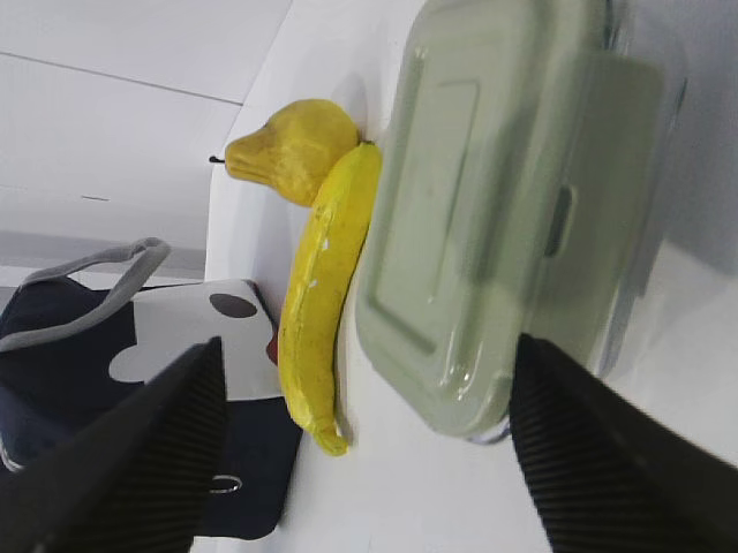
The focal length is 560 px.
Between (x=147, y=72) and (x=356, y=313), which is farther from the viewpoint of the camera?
(x=147, y=72)

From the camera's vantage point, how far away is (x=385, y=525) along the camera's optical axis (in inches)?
12.12

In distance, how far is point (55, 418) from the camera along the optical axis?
0.363m

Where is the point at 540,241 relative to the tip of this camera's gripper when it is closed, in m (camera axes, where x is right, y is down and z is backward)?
(0.044, -0.029, -0.023)

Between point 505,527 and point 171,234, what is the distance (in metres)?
1.213

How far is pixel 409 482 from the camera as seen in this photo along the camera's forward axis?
29.1cm

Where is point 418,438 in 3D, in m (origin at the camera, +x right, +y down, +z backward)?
(0.023, 0.093, -0.288)

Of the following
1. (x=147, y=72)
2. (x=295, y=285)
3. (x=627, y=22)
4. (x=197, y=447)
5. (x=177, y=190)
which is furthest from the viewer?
(x=177, y=190)

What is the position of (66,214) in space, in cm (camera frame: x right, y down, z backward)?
(-62.8, -8.3, -117.3)

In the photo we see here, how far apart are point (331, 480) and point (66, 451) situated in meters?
0.328

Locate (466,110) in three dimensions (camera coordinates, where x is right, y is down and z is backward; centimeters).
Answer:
(2.9, -4.4, -17.3)

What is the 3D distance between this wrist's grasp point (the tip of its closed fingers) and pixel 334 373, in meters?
0.279

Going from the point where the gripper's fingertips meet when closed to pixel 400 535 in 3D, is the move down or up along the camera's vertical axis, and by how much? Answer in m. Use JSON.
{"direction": "down", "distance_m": 0.119}

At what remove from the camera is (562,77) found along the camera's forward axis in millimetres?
141

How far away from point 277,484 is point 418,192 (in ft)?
1.054

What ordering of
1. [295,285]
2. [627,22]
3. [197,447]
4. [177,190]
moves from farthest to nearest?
[177,190], [295,285], [627,22], [197,447]

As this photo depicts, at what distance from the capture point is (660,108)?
150 mm

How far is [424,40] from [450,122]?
3.8 cm

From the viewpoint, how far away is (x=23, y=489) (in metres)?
0.067

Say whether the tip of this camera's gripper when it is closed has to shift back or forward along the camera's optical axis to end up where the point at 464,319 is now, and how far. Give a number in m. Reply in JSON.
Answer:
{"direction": "forward", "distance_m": 0.038}

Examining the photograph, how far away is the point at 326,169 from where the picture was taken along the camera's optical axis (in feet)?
1.223

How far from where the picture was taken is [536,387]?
0.361 ft

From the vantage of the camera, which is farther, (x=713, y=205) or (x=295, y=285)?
(x=295, y=285)

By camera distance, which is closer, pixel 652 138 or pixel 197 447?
pixel 197 447

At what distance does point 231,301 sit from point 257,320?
3.8 cm

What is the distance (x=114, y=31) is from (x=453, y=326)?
0.655 metres

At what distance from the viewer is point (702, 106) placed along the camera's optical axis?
0.548 ft
